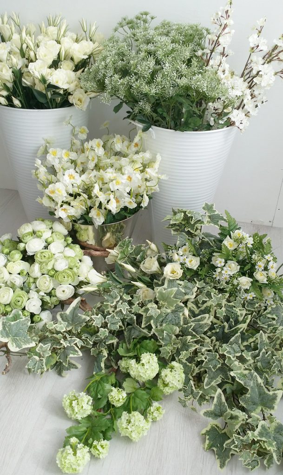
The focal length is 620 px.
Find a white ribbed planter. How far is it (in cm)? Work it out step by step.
Position in the image: (186, 171)
Edge pixels: (155, 241), (203, 132)
Apparent size = √((203 − 155)² + (241 − 132)²) = 119 px
Real size ≈ 31.9 cm
Depth = focal length × real size / apparent size = 620 × 31.9 / 119 = 166.2 cm
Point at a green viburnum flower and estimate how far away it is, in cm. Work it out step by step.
Position in the image: (133, 425)
Edge pixels: (117, 420), (148, 430)
Apparent size = √((148 − 117)² + (430 − 420)²) = 33 px
Real size ≈ 6.9 cm
Depth = focal length × real size / apparent size = 620 × 6.9 / 33 = 129.6 cm
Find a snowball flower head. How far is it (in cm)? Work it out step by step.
Position in the image: (171, 378)
Edge pixels: (164, 393), (179, 363)
Apparent size = √((179 − 164)² + (393 − 363)²) = 34 px
Real size ≈ 7.6 cm
Depth = focal length × real size / apparent size = 620 × 7.6 / 34 = 138.6 cm
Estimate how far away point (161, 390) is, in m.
1.411
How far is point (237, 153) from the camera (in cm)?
191.7
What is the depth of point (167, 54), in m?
1.509
